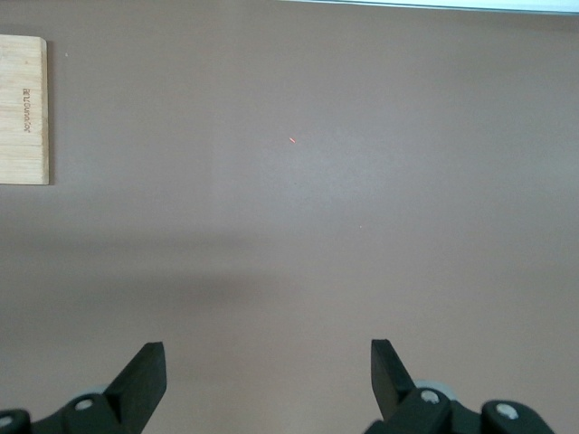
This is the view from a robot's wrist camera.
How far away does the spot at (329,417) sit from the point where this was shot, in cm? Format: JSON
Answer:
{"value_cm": 64.7}
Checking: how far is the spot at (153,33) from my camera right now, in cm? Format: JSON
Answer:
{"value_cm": 58.3}
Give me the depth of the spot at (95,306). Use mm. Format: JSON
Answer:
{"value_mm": 607}
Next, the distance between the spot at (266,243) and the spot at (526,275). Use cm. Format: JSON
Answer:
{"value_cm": 48.9}
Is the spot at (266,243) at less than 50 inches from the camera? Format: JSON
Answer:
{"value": true}
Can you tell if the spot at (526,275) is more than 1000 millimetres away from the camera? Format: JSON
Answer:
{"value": false}
